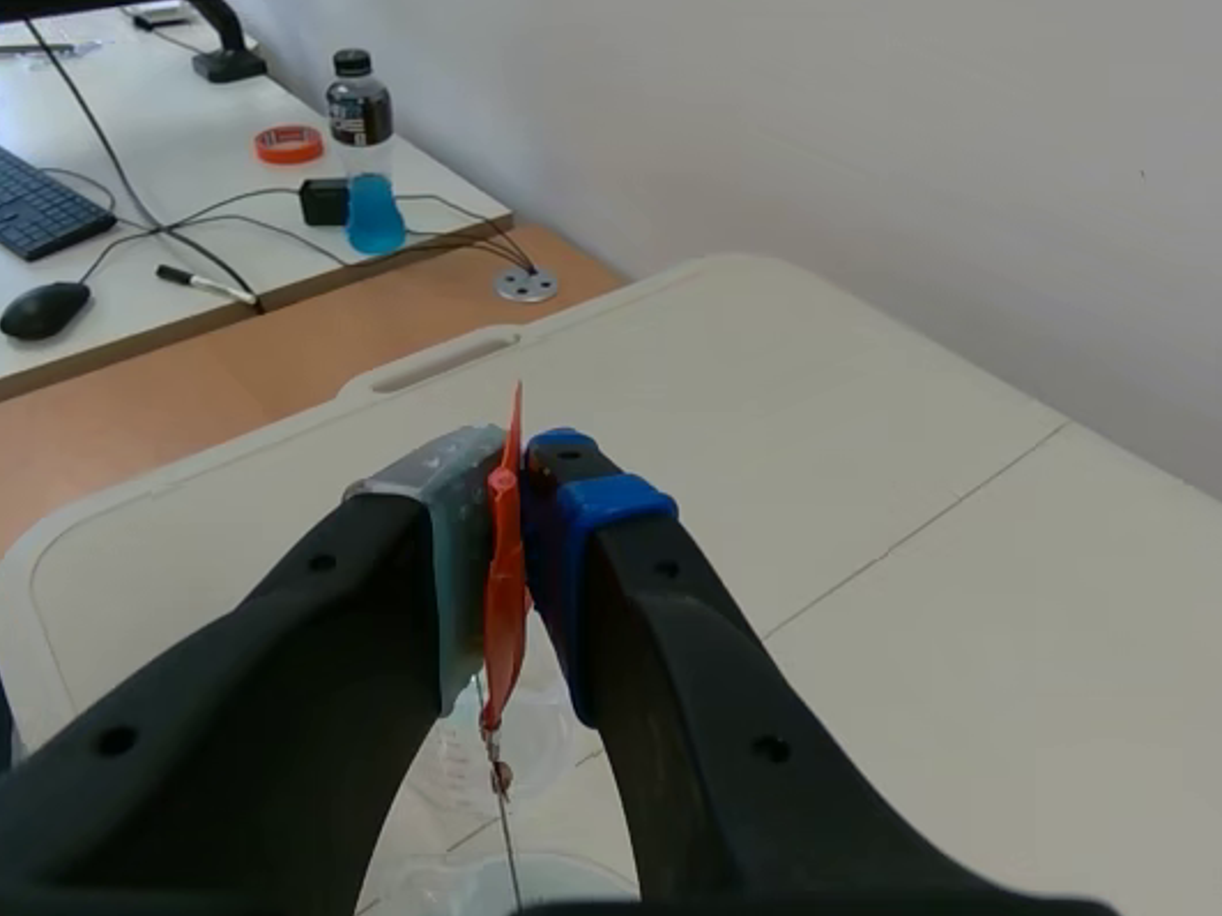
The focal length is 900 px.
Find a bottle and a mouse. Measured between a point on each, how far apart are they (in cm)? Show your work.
Bottle: at (360, 113), depth ~ 97.8 cm
Mouse: at (37, 311), depth ~ 93.1 cm
Difference across the image ~ 39.4 cm
Depth difference = 97.8 - 93.1 = 4.7 cm
Straight-line distance = sqrt(difference across the image**2 + depth difference**2) = sqrt(39.4**2 + 4.7**2) = 39.7 cm
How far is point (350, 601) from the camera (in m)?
0.086
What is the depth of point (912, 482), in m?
0.496
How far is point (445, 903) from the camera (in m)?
0.322
